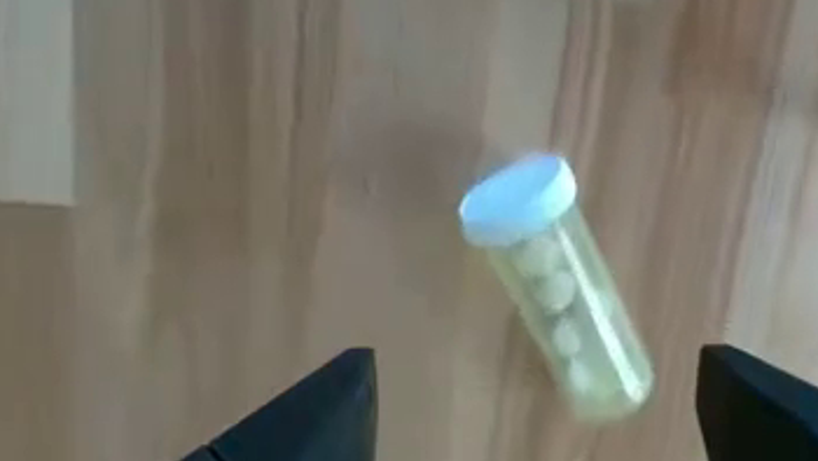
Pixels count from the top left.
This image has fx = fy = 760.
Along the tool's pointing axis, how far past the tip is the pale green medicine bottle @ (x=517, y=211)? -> 72 mm
